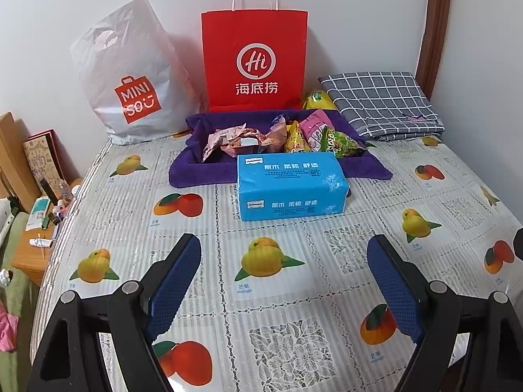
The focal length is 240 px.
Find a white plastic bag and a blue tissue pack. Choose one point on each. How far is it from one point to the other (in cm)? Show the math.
White plastic bag: at (133, 76), depth ≈ 39.7 cm
Blue tissue pack: at (287, 185), depth ≈ 32.7 cm
Difference across the image ≈ 37.5 cm
Depth difference = 39.7 - 32.7 = 7.0 cm
Distance = sqrt(difference across the image^2 + depth difference^2) = sqrt(37.5^2 + 7.0^2) = 38.1 cm
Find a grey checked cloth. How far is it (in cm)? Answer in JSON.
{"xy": [386, 106], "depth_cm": 61.5}
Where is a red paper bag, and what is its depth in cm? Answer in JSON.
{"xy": [253, 51], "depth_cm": 47.4}
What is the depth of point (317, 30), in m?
0.578
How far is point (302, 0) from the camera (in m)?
0.517
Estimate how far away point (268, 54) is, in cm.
48.5
